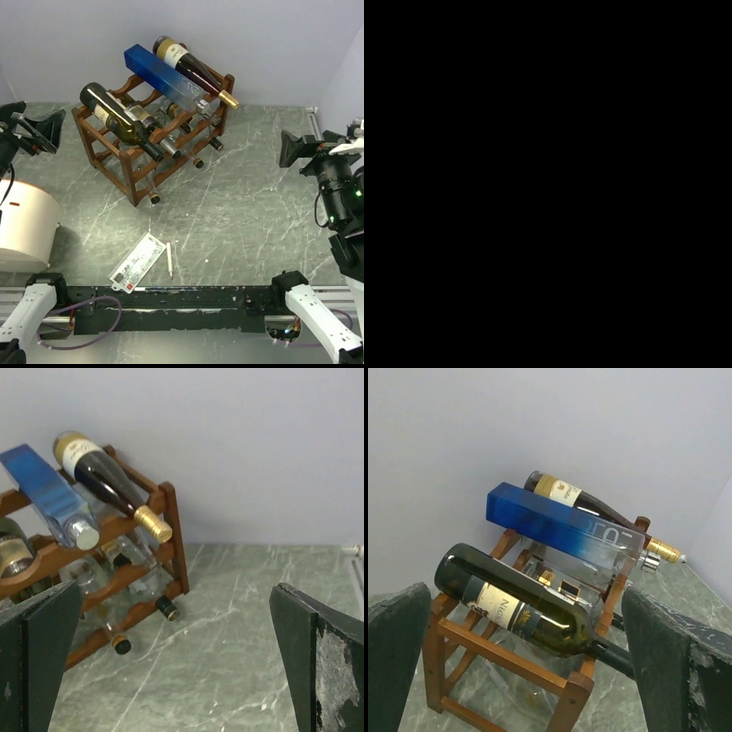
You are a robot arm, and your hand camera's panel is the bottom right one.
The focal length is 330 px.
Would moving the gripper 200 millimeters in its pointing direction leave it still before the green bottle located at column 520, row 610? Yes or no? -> no
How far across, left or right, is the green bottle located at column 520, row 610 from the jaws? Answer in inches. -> left: 0.6 inches
